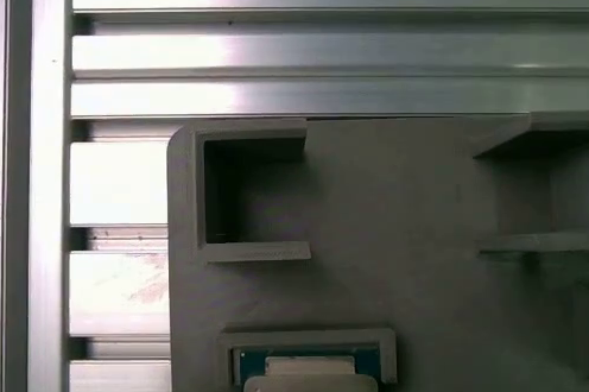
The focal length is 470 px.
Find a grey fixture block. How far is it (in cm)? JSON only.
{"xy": [571, 174], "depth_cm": 15.1}
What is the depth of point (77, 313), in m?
0.171
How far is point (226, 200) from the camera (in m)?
0.159
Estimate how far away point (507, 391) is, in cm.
16.2
